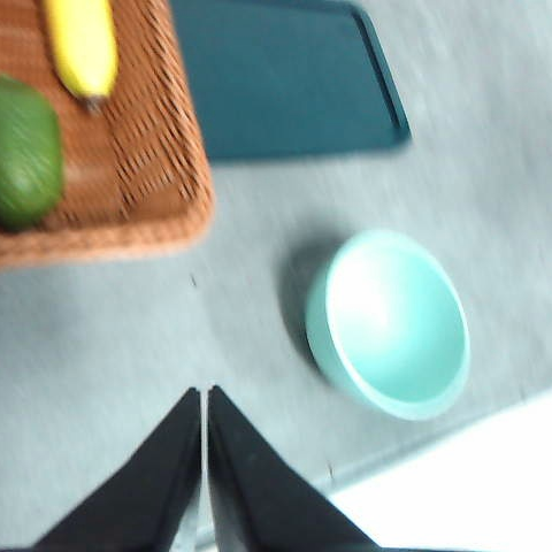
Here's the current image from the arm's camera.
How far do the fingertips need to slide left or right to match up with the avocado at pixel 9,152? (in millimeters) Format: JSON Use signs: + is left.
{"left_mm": 98}
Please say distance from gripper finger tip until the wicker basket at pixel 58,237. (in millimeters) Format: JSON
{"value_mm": 166}
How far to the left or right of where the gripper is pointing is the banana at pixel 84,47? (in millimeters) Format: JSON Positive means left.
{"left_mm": 74}
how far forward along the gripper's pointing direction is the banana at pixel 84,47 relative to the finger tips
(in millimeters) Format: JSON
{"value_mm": 239}
